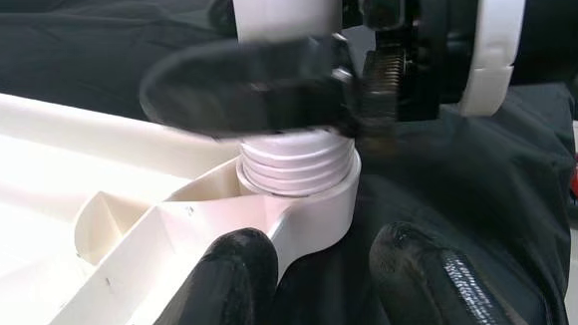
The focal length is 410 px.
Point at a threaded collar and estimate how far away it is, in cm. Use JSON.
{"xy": [298, 166], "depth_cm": 15.4}
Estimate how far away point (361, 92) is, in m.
0.109
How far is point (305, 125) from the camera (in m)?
0.108
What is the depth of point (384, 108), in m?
0.112
